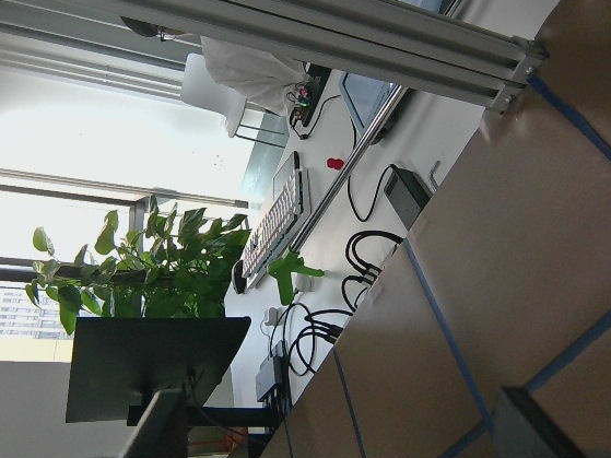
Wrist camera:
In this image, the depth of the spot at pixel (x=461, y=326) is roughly 52.9 centimetres.
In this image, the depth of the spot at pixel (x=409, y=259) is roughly 62.8 centimetres.
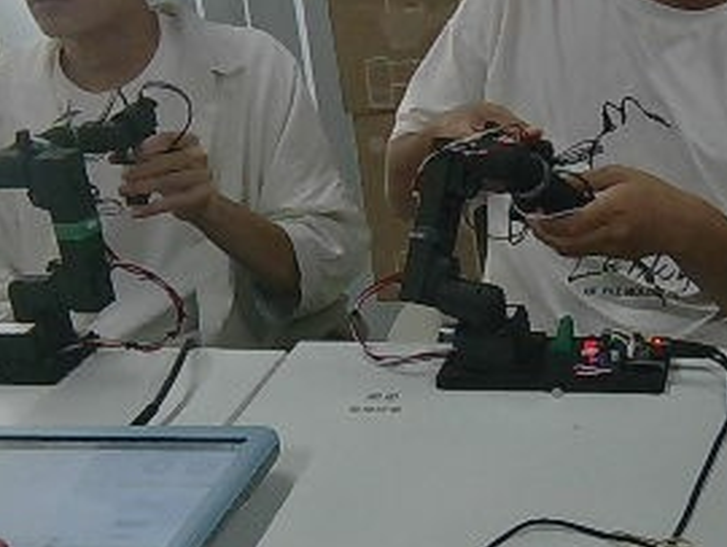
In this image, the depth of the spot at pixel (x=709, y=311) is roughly 136.0 centimetres.
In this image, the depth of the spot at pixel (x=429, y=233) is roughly 110.1 centimetres.
